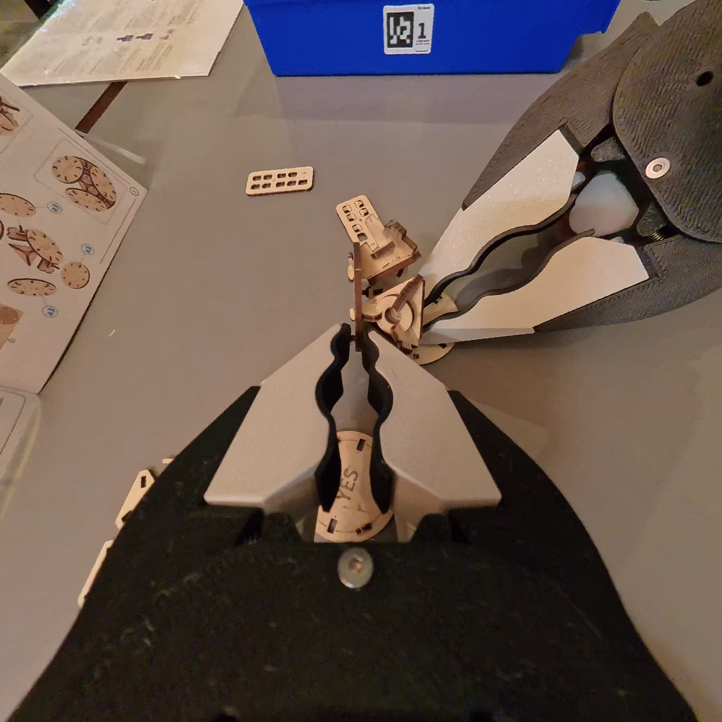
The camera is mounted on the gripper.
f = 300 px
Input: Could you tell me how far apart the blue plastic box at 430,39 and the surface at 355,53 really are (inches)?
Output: It's about 2.6 in.
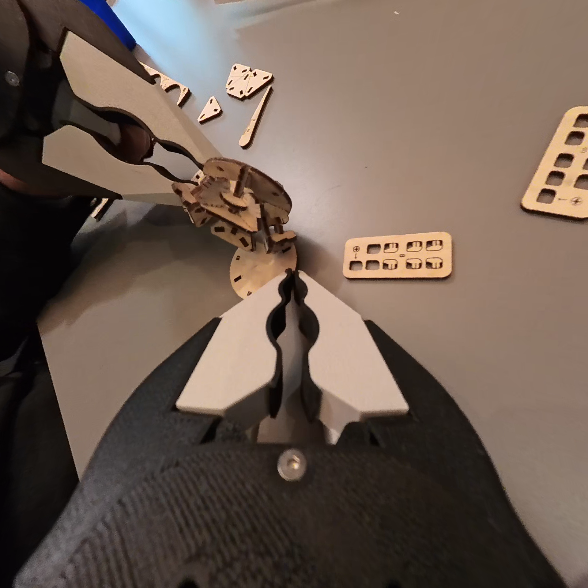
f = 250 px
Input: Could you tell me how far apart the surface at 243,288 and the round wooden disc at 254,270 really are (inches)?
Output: It's about 0.6 in.
